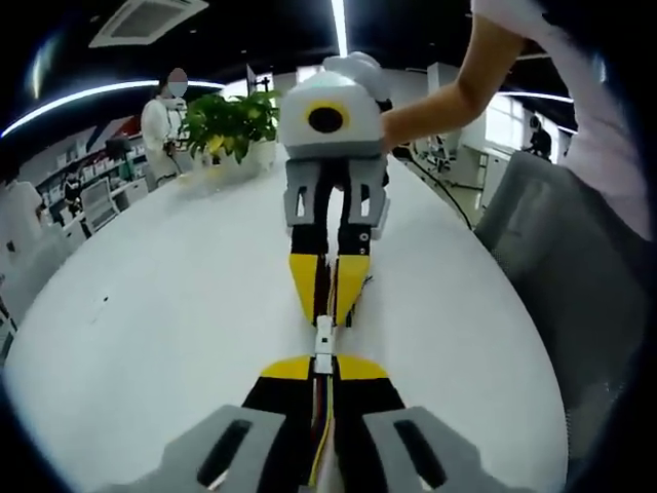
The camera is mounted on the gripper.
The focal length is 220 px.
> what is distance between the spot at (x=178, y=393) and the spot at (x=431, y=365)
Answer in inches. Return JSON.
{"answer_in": 8.5}
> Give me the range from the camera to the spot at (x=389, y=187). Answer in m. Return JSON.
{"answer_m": 0.499}
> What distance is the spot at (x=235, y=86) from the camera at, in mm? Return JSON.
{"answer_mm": 3949}
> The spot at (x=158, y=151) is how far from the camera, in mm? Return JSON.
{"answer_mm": 926}
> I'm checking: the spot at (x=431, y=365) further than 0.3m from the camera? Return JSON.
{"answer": false}
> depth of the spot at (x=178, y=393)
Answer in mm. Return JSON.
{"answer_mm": 122}
